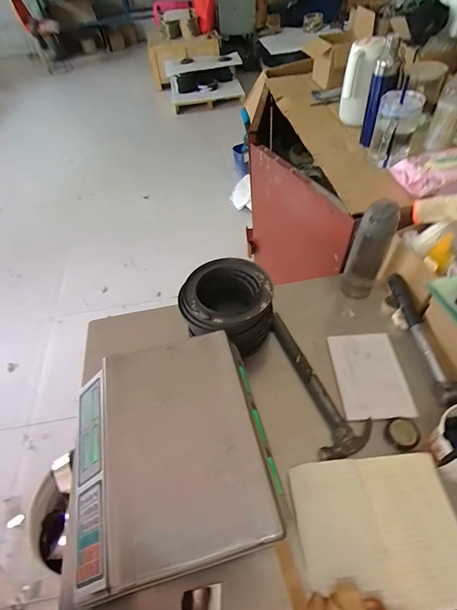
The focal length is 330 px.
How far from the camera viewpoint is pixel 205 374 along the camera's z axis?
56.9 centimetres

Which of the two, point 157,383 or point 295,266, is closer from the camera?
point 157,383

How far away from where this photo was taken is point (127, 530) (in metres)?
0.43

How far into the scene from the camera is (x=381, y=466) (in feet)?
1.83

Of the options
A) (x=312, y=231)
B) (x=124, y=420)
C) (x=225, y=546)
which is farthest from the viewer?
(x=312, y=231)

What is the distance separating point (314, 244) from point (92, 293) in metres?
1.42

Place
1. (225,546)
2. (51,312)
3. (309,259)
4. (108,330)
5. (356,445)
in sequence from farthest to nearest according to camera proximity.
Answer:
(51,312), (309,259), (108,330), (356,445), (225,546)

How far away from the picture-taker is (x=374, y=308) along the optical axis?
30.51 inches

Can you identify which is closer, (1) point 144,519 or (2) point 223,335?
(1) point 144,519

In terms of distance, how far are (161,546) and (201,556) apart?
0.05 metres

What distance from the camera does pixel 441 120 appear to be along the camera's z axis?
0.82 metres

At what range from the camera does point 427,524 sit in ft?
1.68

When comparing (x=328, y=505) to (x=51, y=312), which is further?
(x=51, y=312)

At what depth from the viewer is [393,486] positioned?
54.4 cm

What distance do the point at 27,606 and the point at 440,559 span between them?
1.24 meters

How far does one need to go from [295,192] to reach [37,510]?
1.15 metres

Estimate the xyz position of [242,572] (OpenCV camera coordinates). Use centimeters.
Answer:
(2.2, 39.9, 48.6)

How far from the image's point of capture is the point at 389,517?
0.52 m

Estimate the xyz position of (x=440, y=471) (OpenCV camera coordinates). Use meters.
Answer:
(0.354, 0.278, 0.545)

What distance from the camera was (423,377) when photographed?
0.70m

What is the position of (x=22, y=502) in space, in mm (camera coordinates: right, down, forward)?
(-763, 730, 1208)

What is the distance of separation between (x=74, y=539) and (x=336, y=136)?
1.34 meters

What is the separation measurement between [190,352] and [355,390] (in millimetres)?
332
